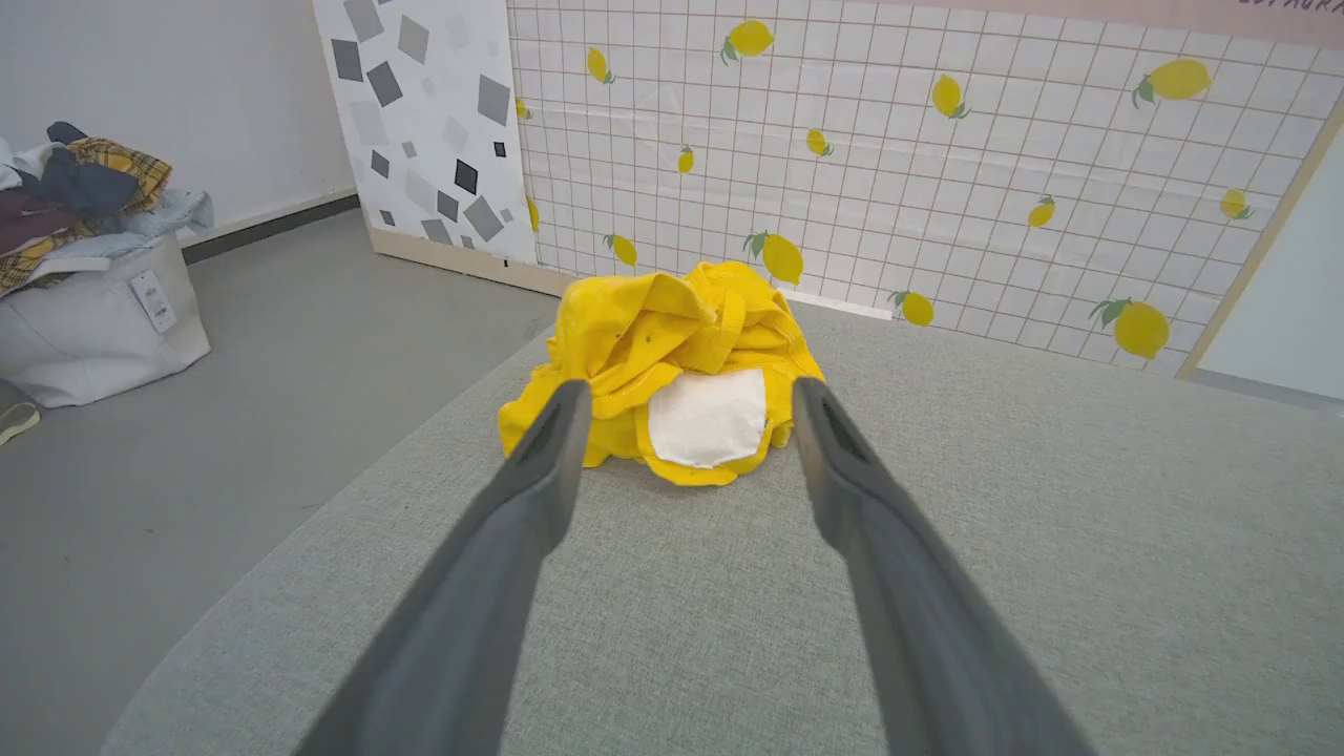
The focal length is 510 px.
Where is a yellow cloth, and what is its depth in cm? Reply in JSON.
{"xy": [651, 327], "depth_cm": 26.0}
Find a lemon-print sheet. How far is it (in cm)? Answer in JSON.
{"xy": [1001, 171], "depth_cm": 75.6}
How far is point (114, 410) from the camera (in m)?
0.870
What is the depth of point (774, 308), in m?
0.302
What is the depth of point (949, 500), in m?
0.265
